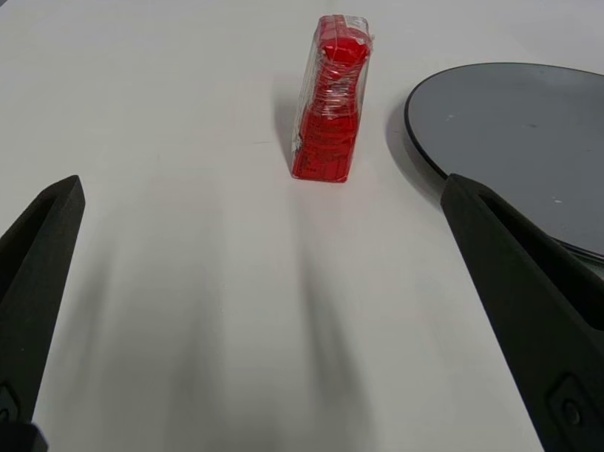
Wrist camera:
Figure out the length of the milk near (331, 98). ~4 inches
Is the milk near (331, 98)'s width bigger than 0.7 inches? yes
